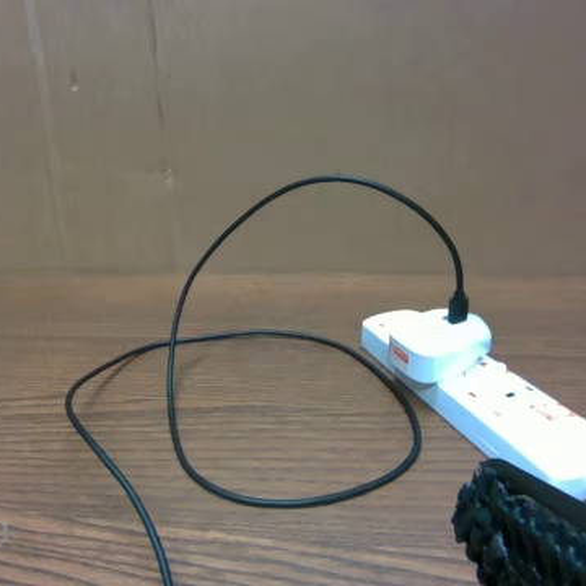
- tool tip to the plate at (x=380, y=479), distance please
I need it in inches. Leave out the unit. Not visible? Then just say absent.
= absent
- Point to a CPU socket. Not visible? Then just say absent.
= absent
